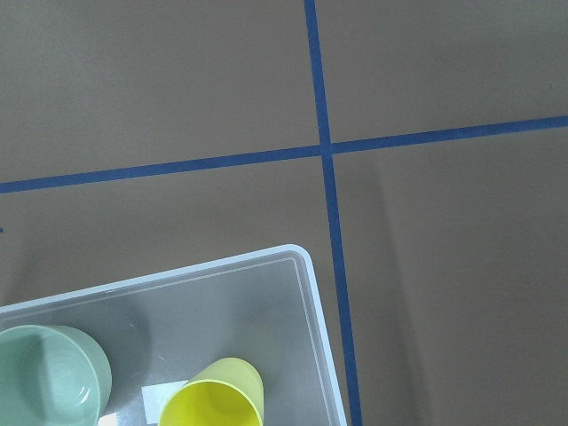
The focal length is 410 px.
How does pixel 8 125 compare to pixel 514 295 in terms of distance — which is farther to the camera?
pixel 8 125

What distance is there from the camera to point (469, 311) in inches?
14.39

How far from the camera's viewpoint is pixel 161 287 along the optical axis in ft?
1.25

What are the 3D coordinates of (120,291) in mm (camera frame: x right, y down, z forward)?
(-153, 71, 384)

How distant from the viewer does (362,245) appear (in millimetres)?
373

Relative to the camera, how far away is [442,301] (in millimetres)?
367

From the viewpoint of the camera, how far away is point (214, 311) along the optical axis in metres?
0.38

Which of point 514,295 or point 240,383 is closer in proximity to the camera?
point 240,383

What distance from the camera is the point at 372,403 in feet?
1.21

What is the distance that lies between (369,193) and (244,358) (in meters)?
0.19

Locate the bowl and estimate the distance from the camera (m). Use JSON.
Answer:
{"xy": [48, 374], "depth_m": 0.385}

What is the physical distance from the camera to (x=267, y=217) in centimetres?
37.9

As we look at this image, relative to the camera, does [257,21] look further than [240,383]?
Yes

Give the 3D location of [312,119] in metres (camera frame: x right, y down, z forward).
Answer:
(0.026, -0.088, 0.378)

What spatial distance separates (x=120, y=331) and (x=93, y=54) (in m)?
0.26

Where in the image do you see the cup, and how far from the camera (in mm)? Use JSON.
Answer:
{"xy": [216, 398], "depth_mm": 364}

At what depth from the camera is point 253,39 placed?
0.38 metres

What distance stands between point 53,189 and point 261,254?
240 mm

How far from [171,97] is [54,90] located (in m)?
0.12
